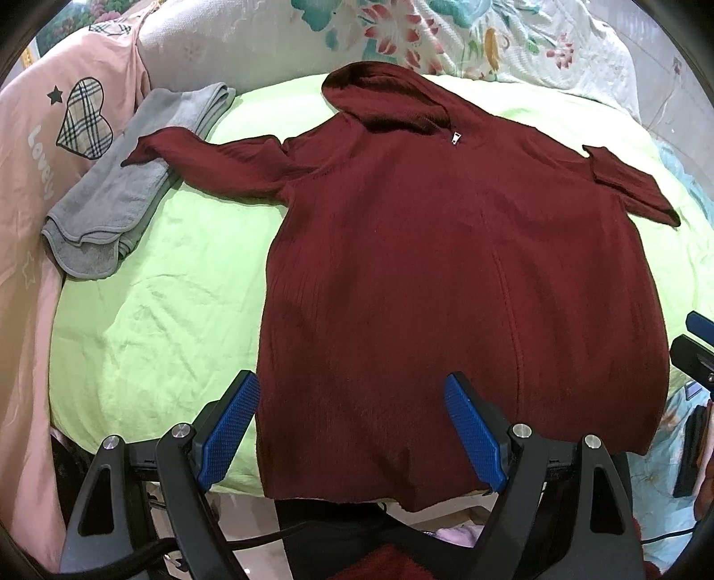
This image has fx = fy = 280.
Q1. At what distance from the camera does pixel (372, 296) appear? Reply in plain English.
A1. The depth is 211 mm.

Q2. Does the large dark red hooded sweater at (446, 267) sit beyond the 99 mm mark from the camera? It may not be in the frame, in which case answer n/a.
A2. Yes.

Q3. Tell me how far it is between pixel (446, 364) and the lime green sheet at (155, 290). Reply in plain English. It may not be in the frame, in which case answer n/a.
A3. They're about 298 mm apart.

Q4. Compute the norm of the vector from pixel (554, 247) to the folded grey cloth at (129, 177). Reply in plain English. It may not be in the frame, in which case answer n/a.
A4. Estimated: 630 mm.

